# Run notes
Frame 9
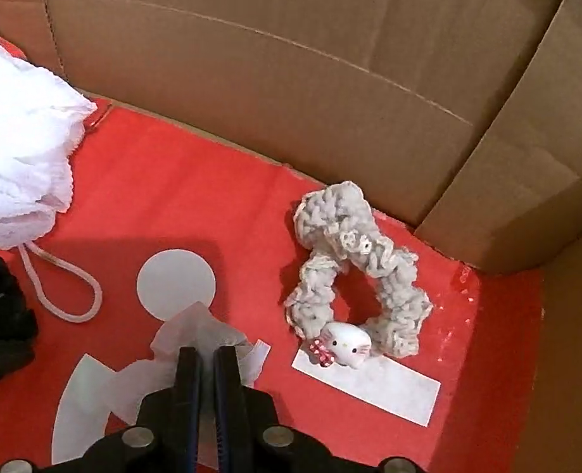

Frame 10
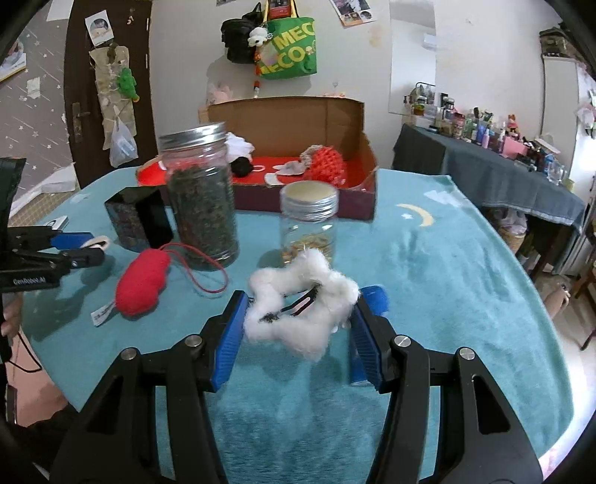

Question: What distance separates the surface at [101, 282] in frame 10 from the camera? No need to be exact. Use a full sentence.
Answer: The camera sees the surface at [101, 282] in frame 10 at a depth of 7 in.

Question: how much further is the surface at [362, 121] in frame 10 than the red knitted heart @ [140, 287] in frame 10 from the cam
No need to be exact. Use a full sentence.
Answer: The range offset of the surface at [362, 121] in frame 10 beyond the red knitted heart @ [140, 287] in frame 10 is 10 in.

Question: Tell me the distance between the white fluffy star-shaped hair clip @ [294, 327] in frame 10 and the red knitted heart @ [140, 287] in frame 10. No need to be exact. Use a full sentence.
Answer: distance from the white fluffy star-shaped hair clip @ [294, 327] in frame 10 to the red knitted heart @ [140, 287] in frame 10 is roughly 5 in

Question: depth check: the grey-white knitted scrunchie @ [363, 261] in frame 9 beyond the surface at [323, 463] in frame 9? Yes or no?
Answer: Yes.

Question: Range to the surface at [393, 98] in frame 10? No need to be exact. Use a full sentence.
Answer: Relative to the camera, the surface at [393, 98] in frame 10 sits at a depth of 43 in.

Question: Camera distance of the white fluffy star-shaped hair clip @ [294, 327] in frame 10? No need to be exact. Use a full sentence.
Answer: The camera is separated from the white fluffy star-shaped hair clip @ [294, 327] in frame 10 by 4 in.

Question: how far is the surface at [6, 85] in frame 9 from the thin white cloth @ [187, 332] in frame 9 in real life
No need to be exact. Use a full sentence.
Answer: The surface at [6, 85] in frame 9 lies at a distance from the thin white cloth @ [187, 332] in frame 9 of about 5 in.

